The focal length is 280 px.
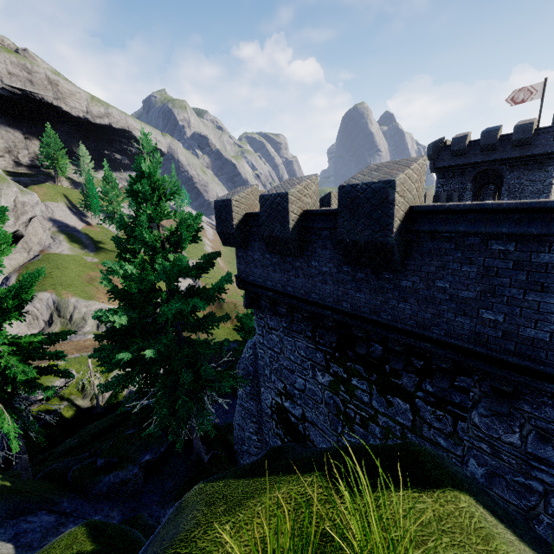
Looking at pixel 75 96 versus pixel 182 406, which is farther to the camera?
pixel 75 96

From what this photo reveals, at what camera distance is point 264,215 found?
8336 mm

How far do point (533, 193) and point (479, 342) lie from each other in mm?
29988

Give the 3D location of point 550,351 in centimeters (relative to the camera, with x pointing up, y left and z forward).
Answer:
(-114, -420, 426)

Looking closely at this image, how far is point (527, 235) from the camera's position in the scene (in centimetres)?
416

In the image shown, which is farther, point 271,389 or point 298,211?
point 271,389

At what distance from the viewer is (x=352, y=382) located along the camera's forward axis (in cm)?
817

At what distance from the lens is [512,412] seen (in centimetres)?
520

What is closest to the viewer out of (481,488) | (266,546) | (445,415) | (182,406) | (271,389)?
(266,546)

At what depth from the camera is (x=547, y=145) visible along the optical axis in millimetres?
23938

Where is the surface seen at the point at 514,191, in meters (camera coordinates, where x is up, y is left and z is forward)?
(8.16, -22.73, 26.50)

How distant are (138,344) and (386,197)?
8.41 meters

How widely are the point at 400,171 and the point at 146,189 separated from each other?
25.7 feet

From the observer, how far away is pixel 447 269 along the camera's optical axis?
16.9 ft

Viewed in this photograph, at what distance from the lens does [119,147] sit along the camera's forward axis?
7762 centimetres

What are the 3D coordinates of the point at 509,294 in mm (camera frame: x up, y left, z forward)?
(-290, -3792, 4520)

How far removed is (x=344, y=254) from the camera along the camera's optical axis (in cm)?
649

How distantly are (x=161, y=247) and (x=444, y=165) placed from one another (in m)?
32.0

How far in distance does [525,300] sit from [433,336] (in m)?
1.63

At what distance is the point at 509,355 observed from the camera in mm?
4652

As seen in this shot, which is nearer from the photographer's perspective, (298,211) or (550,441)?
(550,441)

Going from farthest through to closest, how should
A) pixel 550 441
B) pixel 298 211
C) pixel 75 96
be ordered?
1. pixel 75 96
2. pixel 298 211
3. pixel 550 441

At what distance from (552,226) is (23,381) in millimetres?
13757
